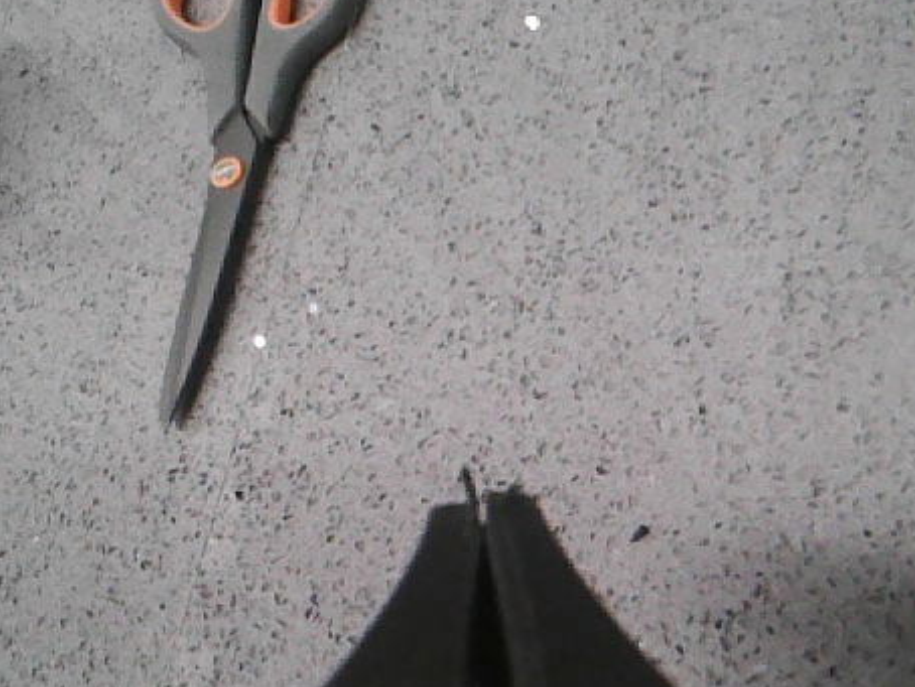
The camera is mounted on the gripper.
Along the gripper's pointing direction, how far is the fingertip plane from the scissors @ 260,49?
~233 millimetres

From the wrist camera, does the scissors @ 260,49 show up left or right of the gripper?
left

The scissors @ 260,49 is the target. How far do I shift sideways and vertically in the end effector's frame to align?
left 71 millimetres / up 36 millimetres

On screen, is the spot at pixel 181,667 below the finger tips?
yes

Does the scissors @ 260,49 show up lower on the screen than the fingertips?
no

